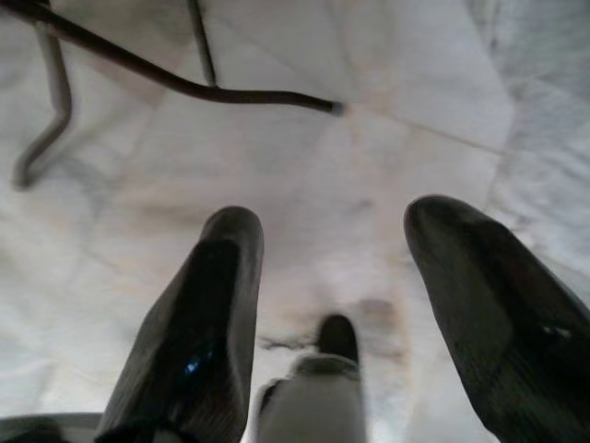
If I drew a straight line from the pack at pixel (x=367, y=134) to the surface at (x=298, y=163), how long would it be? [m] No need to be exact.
Not in view
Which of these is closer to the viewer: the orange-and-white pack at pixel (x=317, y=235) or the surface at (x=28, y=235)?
No orange-and-white pack in this image
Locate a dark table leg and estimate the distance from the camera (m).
(x=185, y=86), 0.53 m
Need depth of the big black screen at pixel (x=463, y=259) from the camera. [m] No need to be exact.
Not visible
